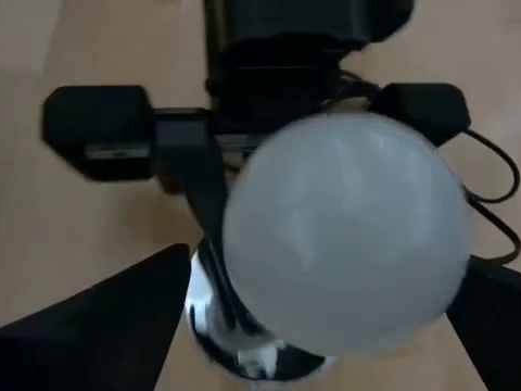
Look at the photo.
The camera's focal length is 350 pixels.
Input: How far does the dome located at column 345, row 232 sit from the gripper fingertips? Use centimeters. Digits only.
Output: 3.4
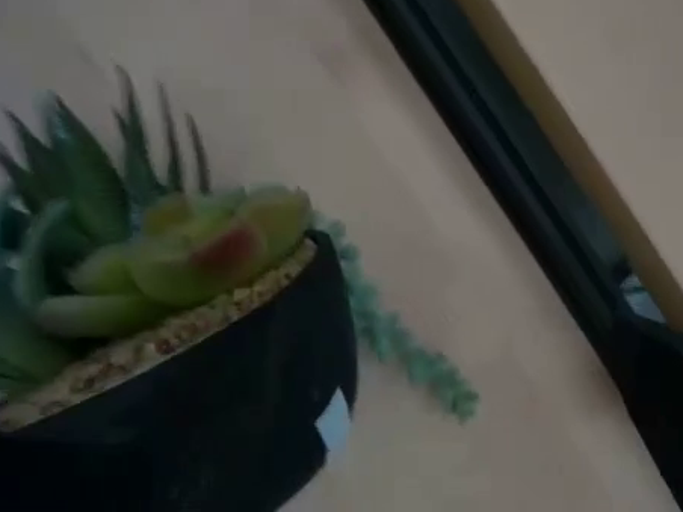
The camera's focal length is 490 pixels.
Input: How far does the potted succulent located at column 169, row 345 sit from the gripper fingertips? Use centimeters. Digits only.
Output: 5.6
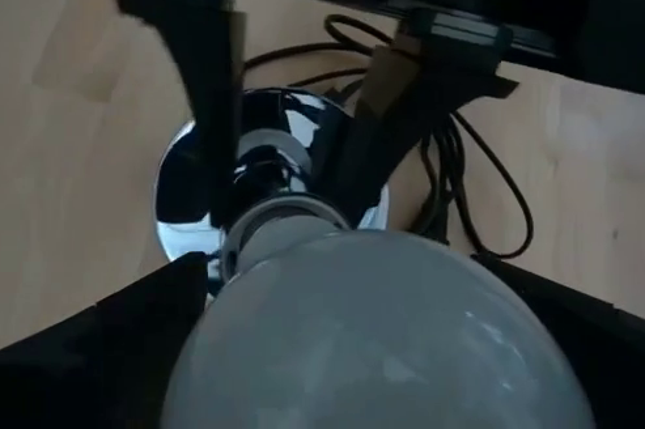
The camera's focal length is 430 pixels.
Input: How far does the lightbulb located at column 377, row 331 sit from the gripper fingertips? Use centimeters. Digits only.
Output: 5.1
